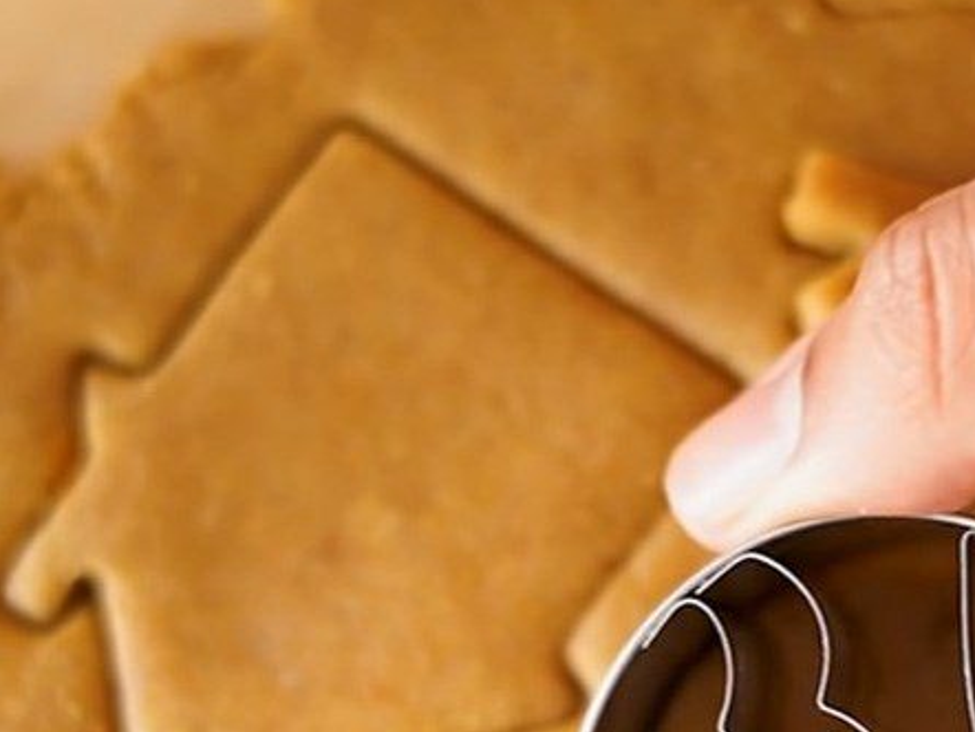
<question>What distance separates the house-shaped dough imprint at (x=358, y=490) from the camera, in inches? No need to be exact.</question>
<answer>Around 12 in.</answer>
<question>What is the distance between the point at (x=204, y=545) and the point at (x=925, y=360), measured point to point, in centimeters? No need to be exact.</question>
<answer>Around 7 cm.</answer>
